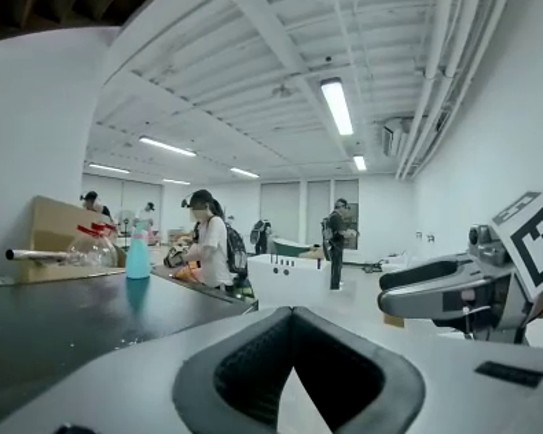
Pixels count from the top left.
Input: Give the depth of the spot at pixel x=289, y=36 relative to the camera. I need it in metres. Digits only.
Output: 1.389
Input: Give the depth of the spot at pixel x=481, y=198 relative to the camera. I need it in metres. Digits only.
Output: 1.407
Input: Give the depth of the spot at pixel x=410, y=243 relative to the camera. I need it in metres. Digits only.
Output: 3.940
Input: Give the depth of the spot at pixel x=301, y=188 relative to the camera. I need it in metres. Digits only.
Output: 4.952
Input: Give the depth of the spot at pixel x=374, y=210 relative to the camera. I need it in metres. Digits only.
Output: 4.417
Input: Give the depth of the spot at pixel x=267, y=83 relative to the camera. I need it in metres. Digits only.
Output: 2.081
